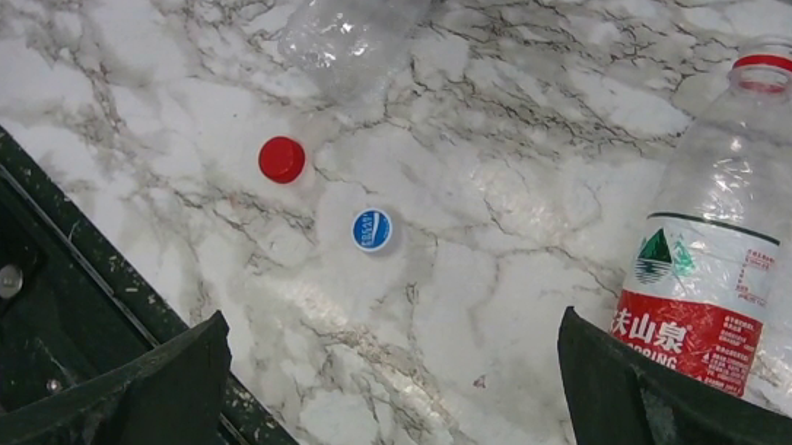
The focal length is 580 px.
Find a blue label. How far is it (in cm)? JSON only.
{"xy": [372, 223], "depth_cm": 36.0}
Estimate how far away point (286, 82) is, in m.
0.418
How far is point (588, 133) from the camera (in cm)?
34.0
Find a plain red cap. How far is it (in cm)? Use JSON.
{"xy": [282, 158], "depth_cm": 39.5}
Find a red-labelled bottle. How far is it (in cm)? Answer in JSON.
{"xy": [719, 223], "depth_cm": 25.3}
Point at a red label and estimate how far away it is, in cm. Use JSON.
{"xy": [702, 340], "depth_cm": 24.8}
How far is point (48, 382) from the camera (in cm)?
44.1
